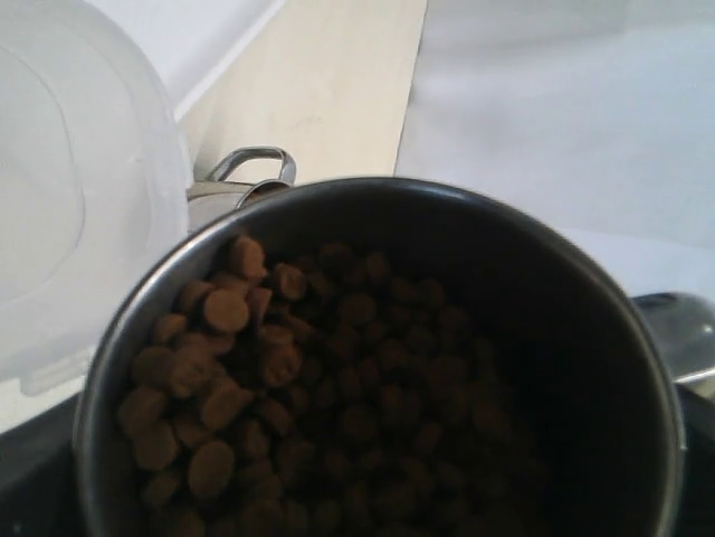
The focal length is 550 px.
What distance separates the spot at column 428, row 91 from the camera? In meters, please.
about 0.649 meters
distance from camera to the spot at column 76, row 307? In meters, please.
about 0.146 meters
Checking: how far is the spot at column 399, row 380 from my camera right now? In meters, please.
about 0.096 meters
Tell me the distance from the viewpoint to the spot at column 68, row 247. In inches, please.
about 6.3 inches
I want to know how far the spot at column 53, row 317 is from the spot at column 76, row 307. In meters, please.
about 0.006 meters
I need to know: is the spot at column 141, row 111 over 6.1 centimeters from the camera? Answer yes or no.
yes
